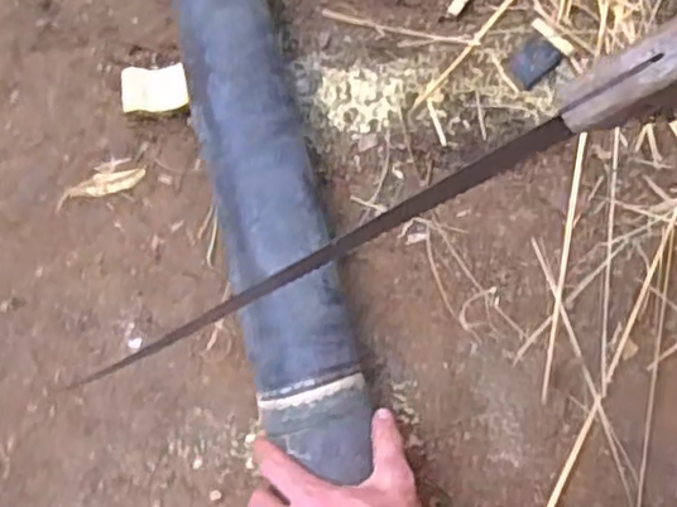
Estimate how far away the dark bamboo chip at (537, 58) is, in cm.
69.9
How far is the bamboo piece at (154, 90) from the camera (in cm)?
68.8
